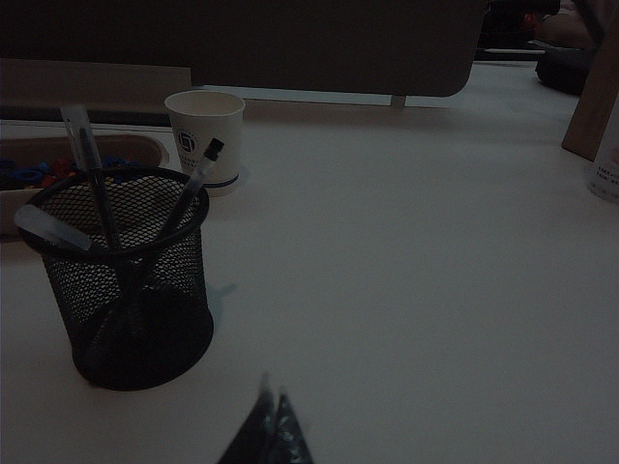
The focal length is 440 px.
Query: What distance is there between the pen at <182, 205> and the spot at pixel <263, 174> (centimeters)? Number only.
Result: 25.2
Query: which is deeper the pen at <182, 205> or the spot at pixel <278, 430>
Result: pen at <182, 205>
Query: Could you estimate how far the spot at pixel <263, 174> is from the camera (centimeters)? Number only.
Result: 48.4
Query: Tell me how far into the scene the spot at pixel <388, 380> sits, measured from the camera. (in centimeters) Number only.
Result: 26.5
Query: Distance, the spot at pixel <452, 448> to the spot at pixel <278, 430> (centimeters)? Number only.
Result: 18.5
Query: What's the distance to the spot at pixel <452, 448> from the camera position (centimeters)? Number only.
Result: 23.1
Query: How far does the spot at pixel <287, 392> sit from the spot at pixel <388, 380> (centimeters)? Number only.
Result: 6.1
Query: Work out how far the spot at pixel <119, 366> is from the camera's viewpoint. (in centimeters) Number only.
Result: 24.3
